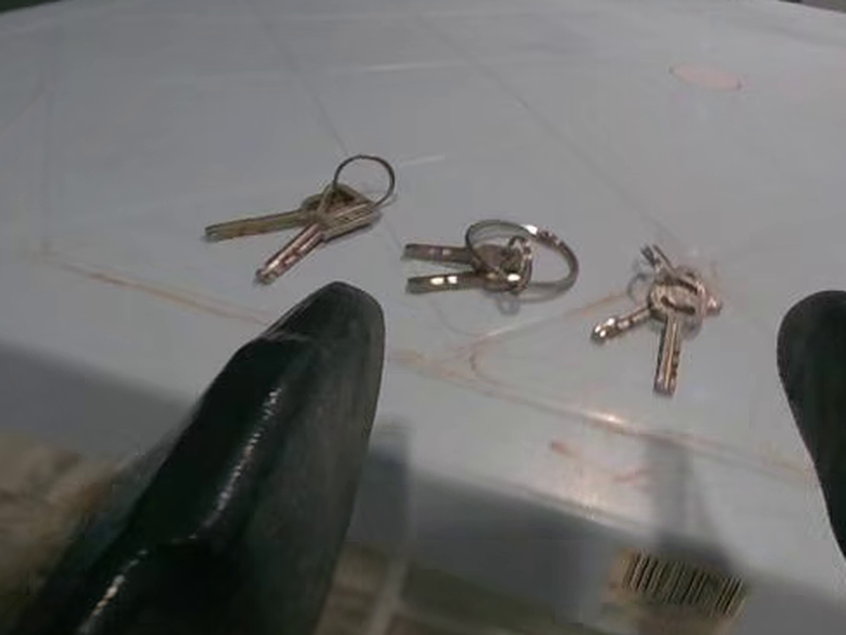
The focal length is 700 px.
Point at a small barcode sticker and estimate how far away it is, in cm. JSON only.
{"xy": [679, 602], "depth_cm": 17.2}
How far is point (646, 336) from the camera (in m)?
0.227
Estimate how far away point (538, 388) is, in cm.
20.2
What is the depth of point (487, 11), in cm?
54.7
